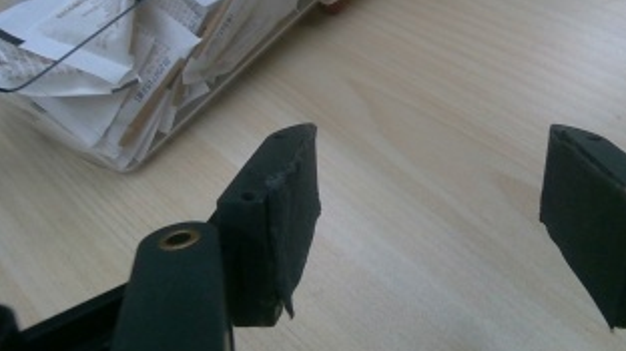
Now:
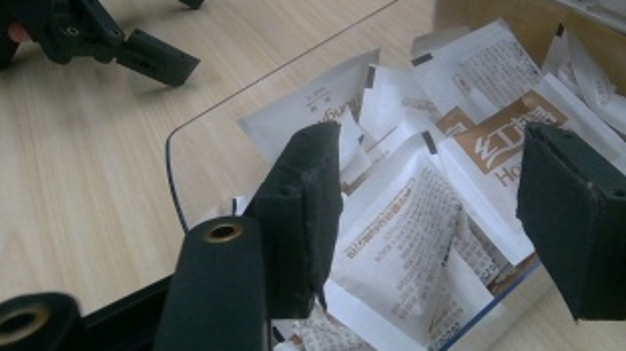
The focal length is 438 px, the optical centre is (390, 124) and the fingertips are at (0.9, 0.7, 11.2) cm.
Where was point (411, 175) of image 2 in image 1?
out of view
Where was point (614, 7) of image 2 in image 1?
out of view
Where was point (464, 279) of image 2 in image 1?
[172, 29]
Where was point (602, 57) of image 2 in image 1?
out of view
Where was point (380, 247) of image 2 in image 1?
[87, 8]
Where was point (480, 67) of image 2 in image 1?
out of view
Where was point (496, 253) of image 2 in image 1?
[198, 7]
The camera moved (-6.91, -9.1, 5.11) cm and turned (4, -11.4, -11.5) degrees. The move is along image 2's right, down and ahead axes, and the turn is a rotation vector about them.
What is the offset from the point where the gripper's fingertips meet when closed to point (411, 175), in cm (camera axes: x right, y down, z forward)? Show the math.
Match in image 1: out of view, so can't triangulate
Estimated depth ≈ 15.6 cm
Right of the camera = (x - centre x) × depth / focal length = (411 - 390) × 15.6 / 438 = 0.7 cm
Down from the camera = (y - centre y) × depth / focal length = (175 - 124) × 15.6 / 438 = 1.8 cm
From the fingertips = (right, down, depth) - fingertips = (0.7, 1.8, 15.6) - (0.9, 0.7, 11.2) = (-0.2, 1.1, 4.4) cm
Between the fingers? no
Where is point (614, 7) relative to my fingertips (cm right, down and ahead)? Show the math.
Match in image 1: out of view, so can't triangulate
Estimated depth ≈ 13.2 cm
Right of the camera = (x - centre x) × depth / focal length = (614 - 390) × 13.2 / 438 = 6.8 cm
Down from the camera = (y - centre y) × depth / focal length = (7 - 124) × 13.2 / 438 = -3.5 cm
From the fingertips = (right, down, depth) - fingertips = (6.8, -3.5, 13.2) - (0.9, 0.7, 11.2) = (5.9, -4.2, 2.0) cm
Between the fingers? no
